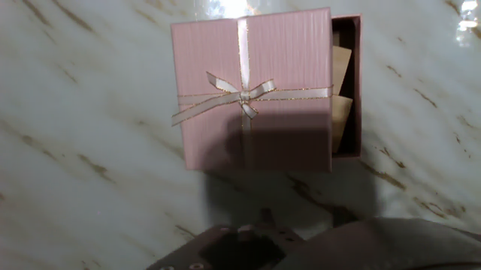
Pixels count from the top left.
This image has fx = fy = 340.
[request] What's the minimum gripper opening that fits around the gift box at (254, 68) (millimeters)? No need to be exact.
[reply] About 150 millimeters
